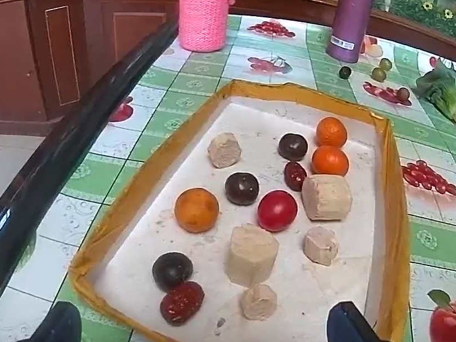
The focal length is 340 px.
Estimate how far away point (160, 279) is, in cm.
21.1
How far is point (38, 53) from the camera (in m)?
1.250
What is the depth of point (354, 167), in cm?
32.4
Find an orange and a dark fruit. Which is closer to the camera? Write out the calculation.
Orange: pixel (196, 210), depth ≈ 24.3 cm
Dark fruit: pixel (172, 268), depth ≈ 21.2 cm
Compare the depths: 21.2 < 24.3
Answer: dark fruit
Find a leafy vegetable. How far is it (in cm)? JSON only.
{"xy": [442, 86], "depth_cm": 44.2}
